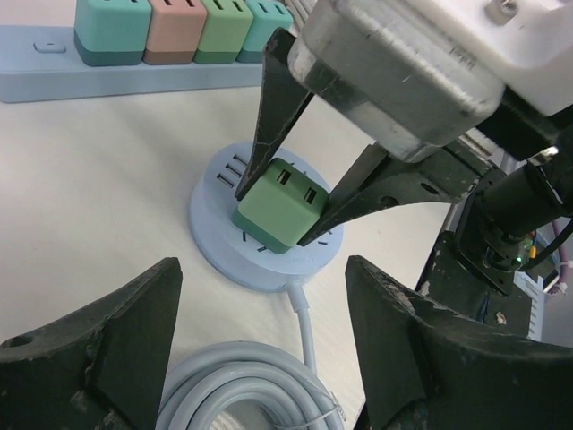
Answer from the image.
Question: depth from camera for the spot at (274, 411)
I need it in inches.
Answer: about 7.7 in

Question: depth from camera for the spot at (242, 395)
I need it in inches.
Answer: about 7.3 in

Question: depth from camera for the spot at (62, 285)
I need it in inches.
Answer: about 8.0 in

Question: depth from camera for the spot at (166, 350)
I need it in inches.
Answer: about 4.8 in

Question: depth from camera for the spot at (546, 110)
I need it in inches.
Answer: about 3.1 in

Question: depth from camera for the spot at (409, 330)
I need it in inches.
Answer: about 3.3 in

